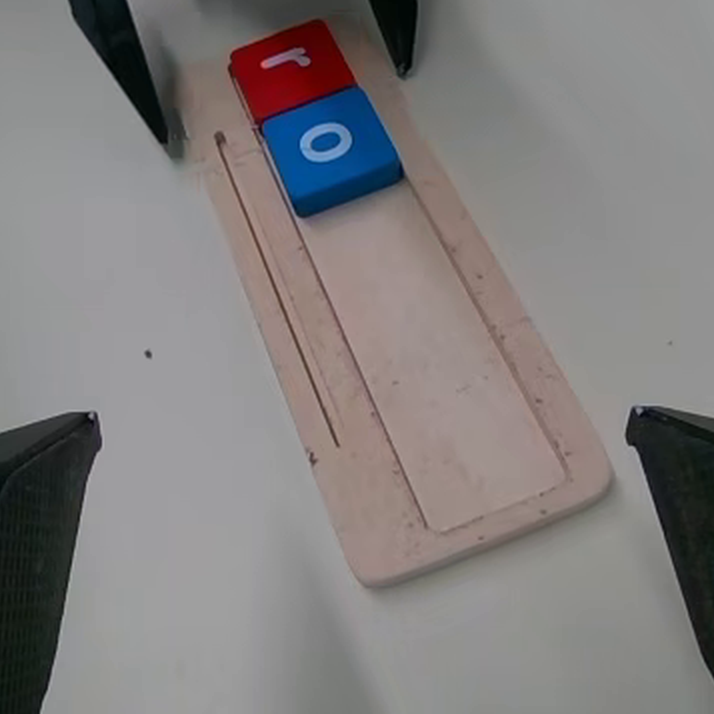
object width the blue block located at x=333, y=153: 3.1 centimetres.
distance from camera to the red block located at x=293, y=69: 23.3 centimetres.
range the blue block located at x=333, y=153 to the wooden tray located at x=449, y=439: 8.7 centimetres.
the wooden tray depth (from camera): 17.6 centimetres.
